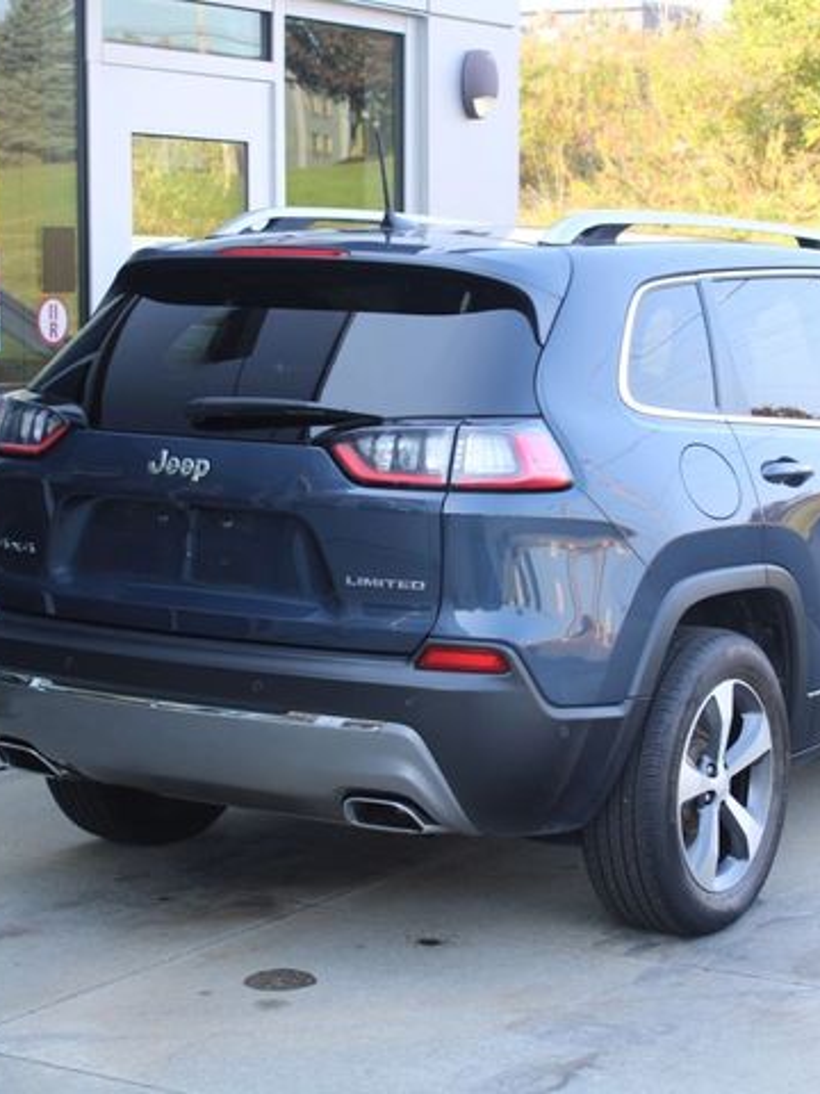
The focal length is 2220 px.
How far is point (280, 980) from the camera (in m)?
5.189
